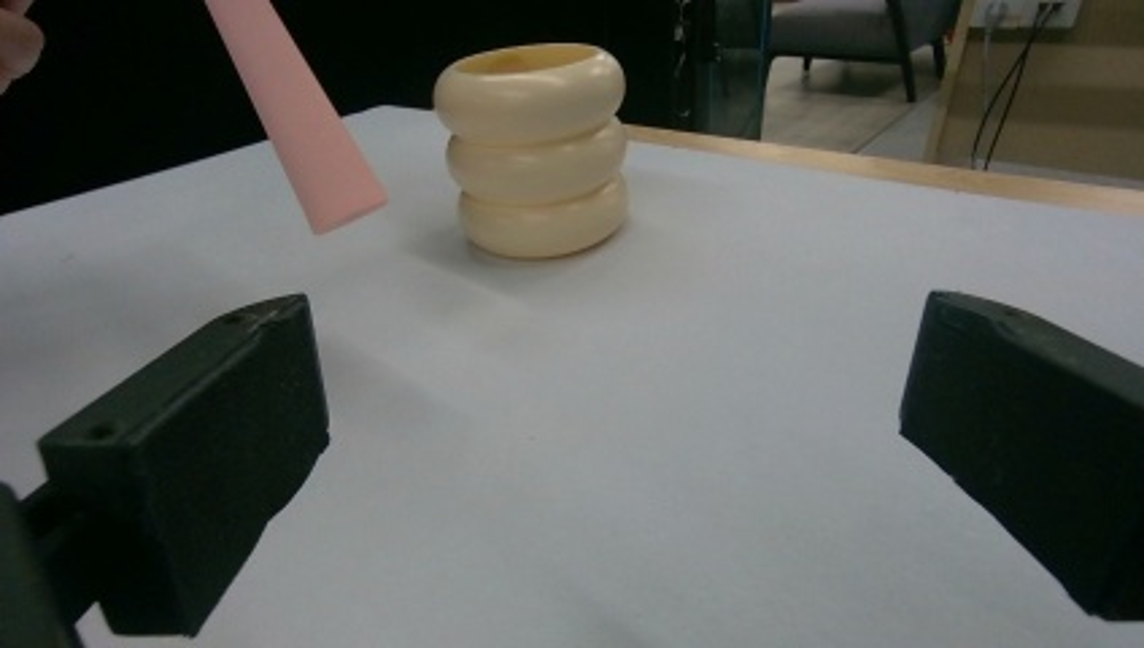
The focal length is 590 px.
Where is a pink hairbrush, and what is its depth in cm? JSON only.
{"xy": [338, 190], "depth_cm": 20.9}
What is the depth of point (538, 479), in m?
0.200
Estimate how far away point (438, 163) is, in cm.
49.7
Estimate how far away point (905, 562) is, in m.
0.161
